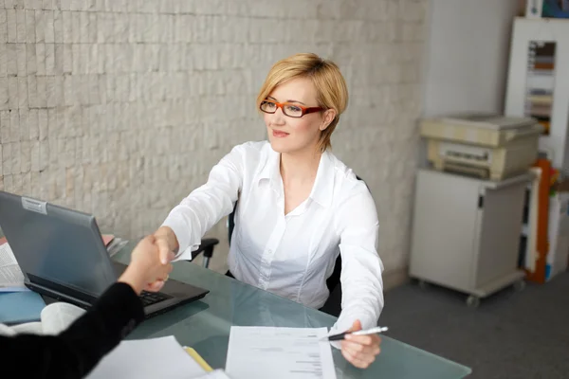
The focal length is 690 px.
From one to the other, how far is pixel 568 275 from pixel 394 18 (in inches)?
83.6

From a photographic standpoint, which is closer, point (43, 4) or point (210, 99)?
point (43, 4)

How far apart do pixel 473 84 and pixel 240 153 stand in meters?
2.60

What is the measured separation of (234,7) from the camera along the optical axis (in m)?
3.00

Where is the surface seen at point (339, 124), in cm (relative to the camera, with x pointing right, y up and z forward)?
(29, 34, 359)

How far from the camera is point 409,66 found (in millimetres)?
3928

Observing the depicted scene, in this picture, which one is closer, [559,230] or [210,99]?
[210,99]

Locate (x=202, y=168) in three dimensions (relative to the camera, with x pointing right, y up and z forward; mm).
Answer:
(-365, 95, 3053)

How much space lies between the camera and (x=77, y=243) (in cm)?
155

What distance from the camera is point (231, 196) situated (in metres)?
2.17

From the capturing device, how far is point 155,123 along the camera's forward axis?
9.29 ft

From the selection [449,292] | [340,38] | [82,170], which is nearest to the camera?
[82,170]

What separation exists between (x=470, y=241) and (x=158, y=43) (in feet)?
6.97

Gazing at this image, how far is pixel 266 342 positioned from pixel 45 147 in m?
1.34

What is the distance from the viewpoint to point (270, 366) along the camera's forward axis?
1442 mm

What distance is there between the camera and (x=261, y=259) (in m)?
2.17

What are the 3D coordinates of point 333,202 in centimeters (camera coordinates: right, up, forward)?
(15, -4, 208)

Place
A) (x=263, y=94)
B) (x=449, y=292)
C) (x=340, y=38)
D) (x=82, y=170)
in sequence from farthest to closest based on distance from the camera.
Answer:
1. (x=449, y=292)
2. (x=340, y=38)
3. (x=82, y=170)
4. (x=263, y=94)

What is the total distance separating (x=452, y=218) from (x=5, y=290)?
2759mm

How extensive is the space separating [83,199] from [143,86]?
0.51 meters

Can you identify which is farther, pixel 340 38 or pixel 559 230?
pixel 559 230

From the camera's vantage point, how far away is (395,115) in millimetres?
3916

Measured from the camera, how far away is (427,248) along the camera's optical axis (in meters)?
4.13
